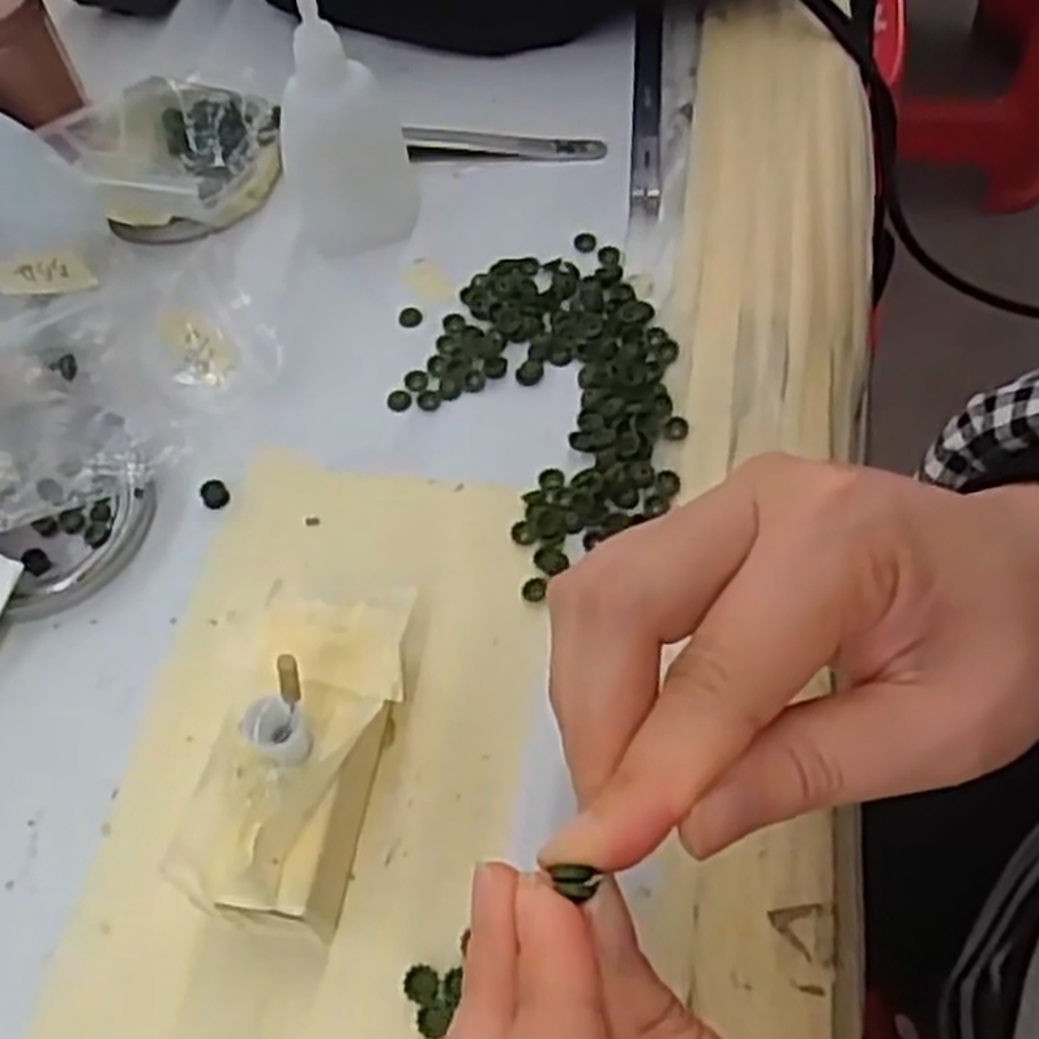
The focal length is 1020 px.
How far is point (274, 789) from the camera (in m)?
0.248
